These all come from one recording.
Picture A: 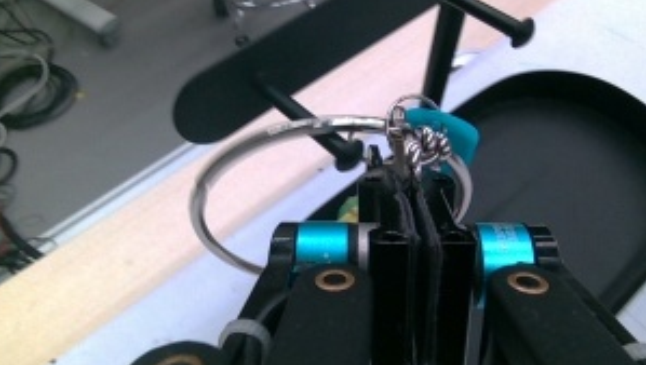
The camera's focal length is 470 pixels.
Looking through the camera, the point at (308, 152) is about 36.0 centimeters away.
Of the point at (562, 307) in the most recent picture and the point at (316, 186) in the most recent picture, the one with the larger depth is the point at (316, 186) in the most recent picture.
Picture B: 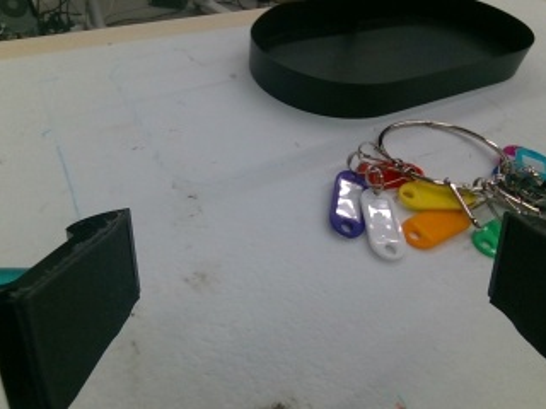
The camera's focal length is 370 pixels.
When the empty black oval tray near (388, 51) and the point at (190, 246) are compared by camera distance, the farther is the empty black oval tray near (388, 51).
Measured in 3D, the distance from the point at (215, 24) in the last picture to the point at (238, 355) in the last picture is 37.7 centimeters.
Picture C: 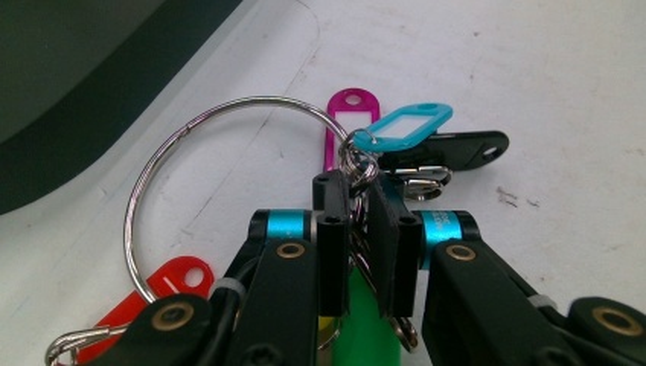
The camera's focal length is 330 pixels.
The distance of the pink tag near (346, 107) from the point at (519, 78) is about 7.9 centimeters.
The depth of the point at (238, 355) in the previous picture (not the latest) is 15.9 centimeters.
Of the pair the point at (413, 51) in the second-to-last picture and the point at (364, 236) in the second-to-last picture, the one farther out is the point at (413, 51) in the second-to-last picture.
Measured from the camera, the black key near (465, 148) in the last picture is 10.1 centimeters away.
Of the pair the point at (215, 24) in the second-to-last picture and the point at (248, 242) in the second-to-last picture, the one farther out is the point at (215, 24) in the second-to-last picture.
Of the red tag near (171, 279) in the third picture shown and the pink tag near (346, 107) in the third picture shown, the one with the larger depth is the pink tag.
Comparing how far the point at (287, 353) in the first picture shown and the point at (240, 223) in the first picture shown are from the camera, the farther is the point at (240, 223) in the first picture shown.
